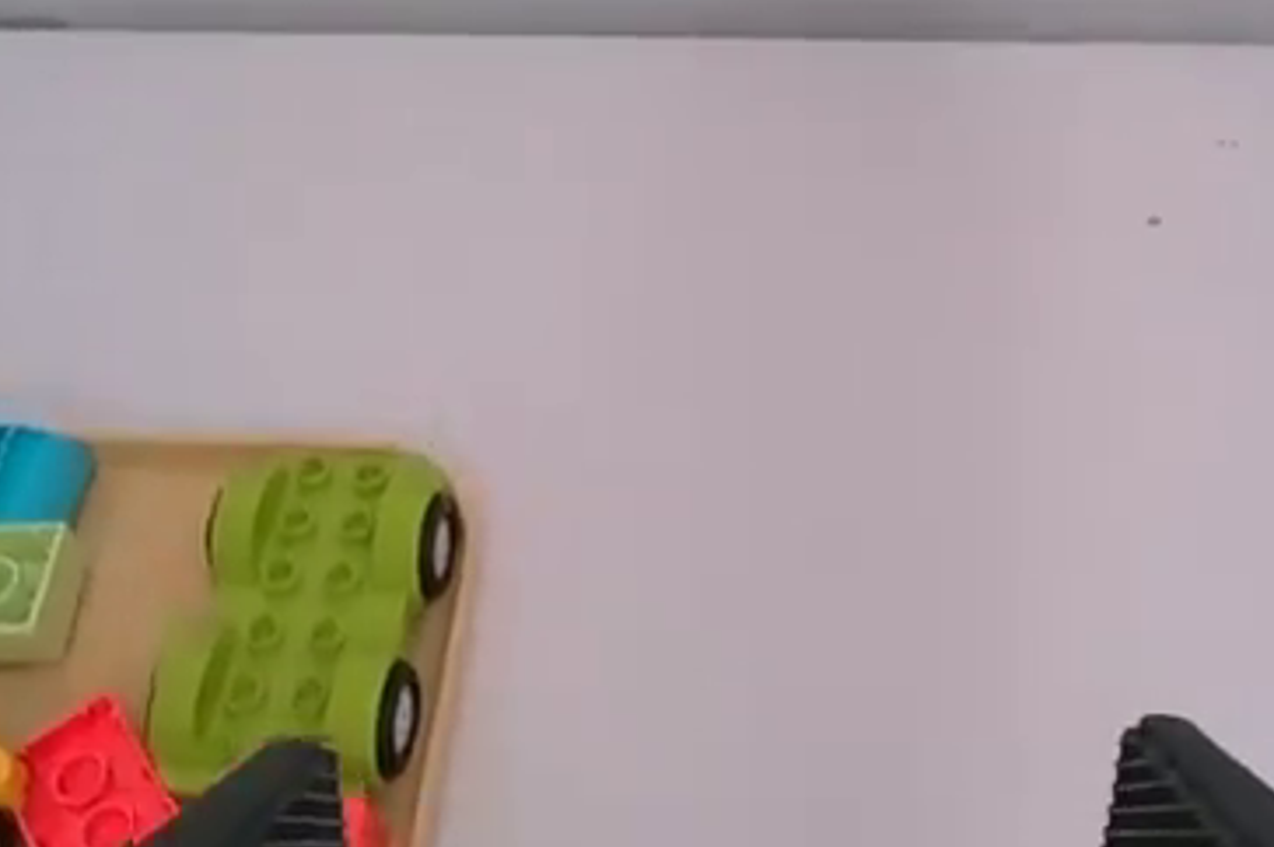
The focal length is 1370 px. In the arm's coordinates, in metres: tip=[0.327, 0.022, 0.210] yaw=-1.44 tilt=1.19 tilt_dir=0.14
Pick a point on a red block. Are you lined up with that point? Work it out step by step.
Red block: pixel (92, 792)
Going straight down, the gripper lands: below the picture
Offset right in the picture ≈ -0.161 m
Offset up in the picture ≈ 0.095 m
Picture right, in the arm's axes = (cos(yaw), sin(yaw)) = (cos(-1.44), sin(-1.44)) = (0.130, -0.991)
Picture up, in the arm's axes = (-sin(yaw), cos(yaw)) = (0.991, 0.130)
Move = offset right × picture right + offset up × picture up = -0.161 × (0.130, -0.991) + 0.095 × (0.991, 0.130) = (0.073, 0.172) m
Target = tip + move = (0.327, 0.022) + (0.073, 0.172) = (0.400, 0.194) m
Length of the move = √(0.073² + 0.172²) = 0.187 m
Lined up (within 0.02 m)? 0.187 ≥ 0.02, so no
